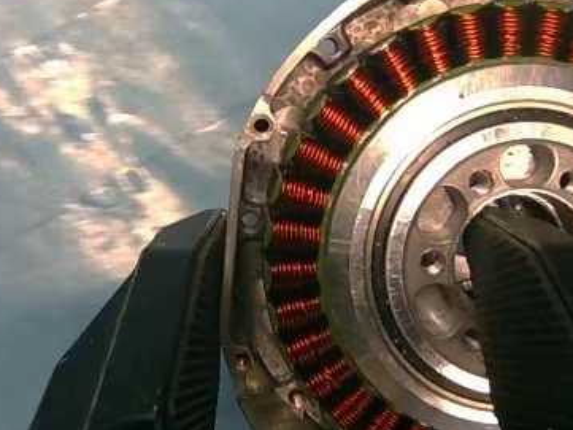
Euclidean distance the surface at column 286, row 80 to the surface at column 10, row 78 = 2 inches
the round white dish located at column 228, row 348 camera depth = round white dish not visible
the motor housing located at column 523, row 164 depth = 4 inches
